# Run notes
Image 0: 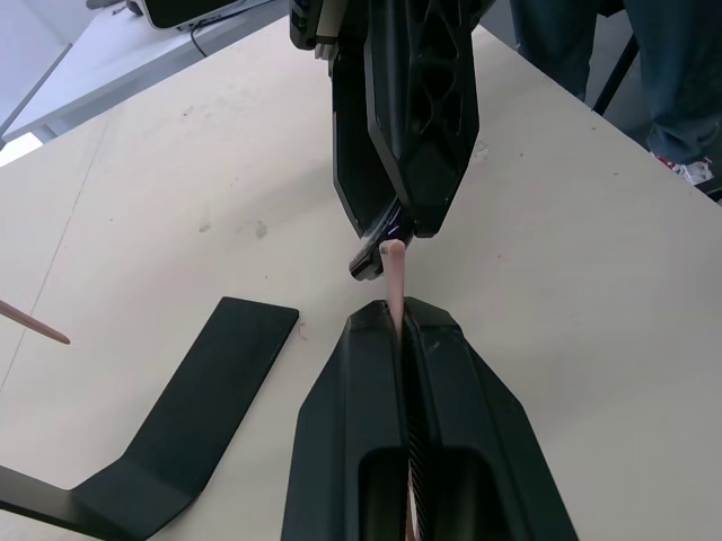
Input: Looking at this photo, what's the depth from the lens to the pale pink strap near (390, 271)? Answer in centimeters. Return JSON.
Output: {"result_cm": 9.4}
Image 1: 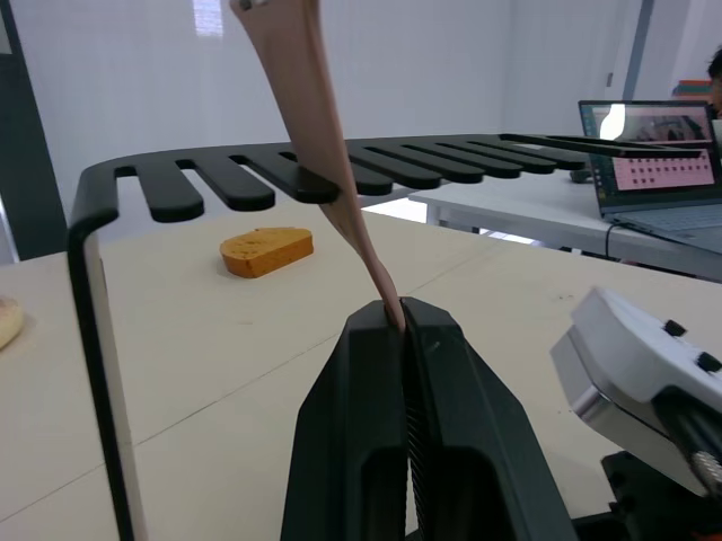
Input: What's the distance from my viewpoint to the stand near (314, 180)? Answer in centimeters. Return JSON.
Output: {"result_cm": 7.5}
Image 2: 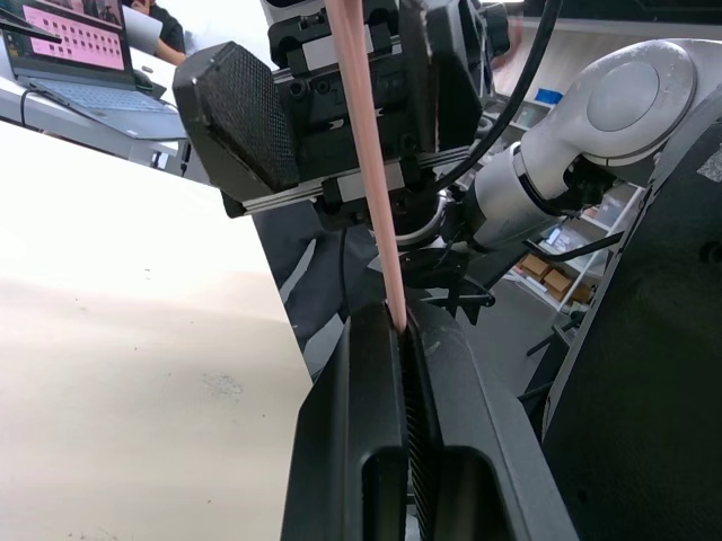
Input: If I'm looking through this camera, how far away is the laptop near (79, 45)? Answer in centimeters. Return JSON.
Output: {"result_cm": 84.6}
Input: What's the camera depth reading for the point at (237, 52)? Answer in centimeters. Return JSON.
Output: {"result_cm": 10.4}
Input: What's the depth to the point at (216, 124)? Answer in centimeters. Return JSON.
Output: {"result_cm": 9.0}
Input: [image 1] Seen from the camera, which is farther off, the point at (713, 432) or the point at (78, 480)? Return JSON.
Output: {"result": "point at (78, 480)"}
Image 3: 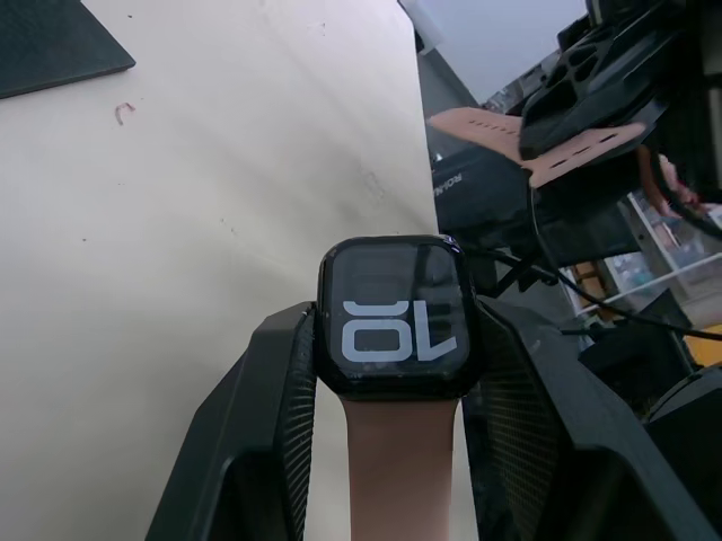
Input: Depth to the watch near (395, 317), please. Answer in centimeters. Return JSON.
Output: {"result_cm": 9.2}
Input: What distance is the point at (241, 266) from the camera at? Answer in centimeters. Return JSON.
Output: {"result_cm": 15.6}
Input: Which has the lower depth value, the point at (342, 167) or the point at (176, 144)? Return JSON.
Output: {"result": "point at (176, 144)"}
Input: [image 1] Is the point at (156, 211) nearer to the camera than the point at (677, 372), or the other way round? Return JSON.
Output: {"result": "point at (156, 211)"}
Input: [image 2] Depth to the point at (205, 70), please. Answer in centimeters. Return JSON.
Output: {"result_cm": 9.0}
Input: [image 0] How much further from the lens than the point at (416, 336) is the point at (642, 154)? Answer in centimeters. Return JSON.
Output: {"result_cm": 13.6}
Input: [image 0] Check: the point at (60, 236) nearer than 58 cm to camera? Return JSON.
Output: {"result": true}
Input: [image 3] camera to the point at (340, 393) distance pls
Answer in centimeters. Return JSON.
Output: {"result_cm": 8.6}
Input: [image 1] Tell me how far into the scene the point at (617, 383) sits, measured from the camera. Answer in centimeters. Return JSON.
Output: {"result_cm": 10.2}
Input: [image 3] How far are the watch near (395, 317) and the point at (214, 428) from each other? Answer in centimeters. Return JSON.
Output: {"result_cm": 4.2}
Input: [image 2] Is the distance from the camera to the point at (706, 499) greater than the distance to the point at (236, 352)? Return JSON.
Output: {"result": false}
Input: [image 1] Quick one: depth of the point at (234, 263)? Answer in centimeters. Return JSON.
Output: {"result_cm": 47.7}
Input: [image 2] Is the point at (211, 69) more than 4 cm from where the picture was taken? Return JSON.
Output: {"result": true}
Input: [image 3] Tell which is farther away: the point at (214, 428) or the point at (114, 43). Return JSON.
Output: {"result": "point at (114, 43)"}
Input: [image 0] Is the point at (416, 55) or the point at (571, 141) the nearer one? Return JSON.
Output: {"result": "point at (416, 55)"}
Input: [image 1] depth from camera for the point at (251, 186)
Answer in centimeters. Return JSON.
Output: {"result_cm": 7.5}
